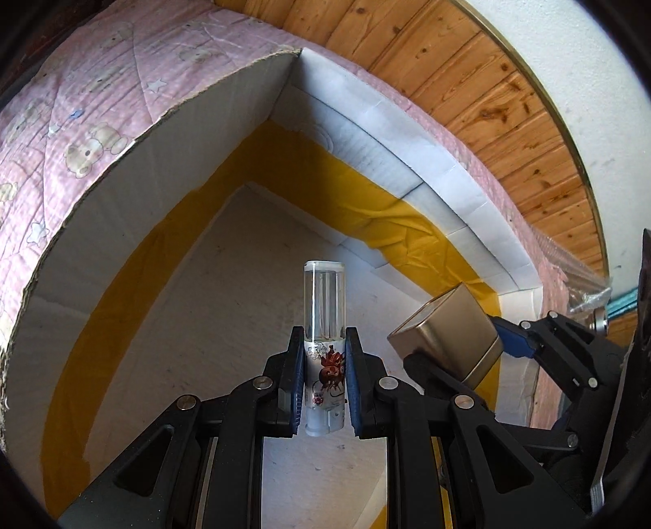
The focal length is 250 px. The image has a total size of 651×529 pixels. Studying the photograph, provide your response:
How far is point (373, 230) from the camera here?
17.2 cm

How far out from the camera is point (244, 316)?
0.517ft

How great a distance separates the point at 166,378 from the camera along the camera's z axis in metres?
0.12

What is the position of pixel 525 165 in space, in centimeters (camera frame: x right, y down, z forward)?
(43.0, -22.2, 36.7)

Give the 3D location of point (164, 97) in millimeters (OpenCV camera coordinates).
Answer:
(-156, -171, 167)

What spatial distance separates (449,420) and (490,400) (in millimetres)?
99

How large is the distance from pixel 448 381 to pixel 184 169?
0.14 meters

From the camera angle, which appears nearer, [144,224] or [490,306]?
[144,224]

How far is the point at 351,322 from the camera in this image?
191 millimetres

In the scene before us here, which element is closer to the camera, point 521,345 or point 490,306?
point 521,345

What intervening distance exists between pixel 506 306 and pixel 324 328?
0.496 feet

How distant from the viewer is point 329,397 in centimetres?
10.0

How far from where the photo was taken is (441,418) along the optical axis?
0.207 ft

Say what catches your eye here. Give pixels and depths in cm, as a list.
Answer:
- bottle (324,338): 10.2 cm

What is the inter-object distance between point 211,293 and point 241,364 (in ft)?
0.16

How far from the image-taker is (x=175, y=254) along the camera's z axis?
0.12 metres

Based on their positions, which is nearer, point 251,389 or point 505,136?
point 251,389

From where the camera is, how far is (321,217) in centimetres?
17.9
